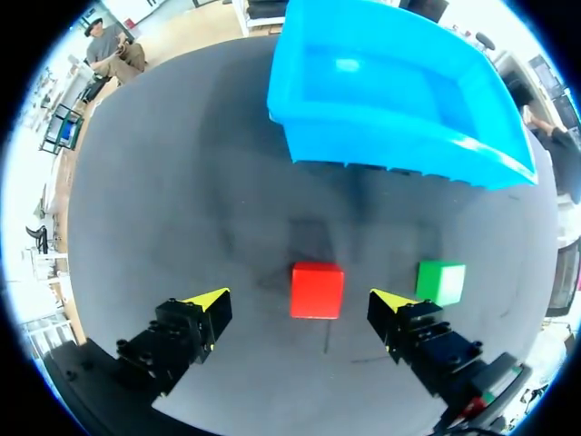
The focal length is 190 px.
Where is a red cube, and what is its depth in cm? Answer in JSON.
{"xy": [316, 291], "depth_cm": 10.3}
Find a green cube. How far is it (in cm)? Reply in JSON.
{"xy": [440, 281], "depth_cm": 10.0}
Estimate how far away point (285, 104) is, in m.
0.065
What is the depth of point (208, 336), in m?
0.068
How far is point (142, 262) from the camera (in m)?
0.132
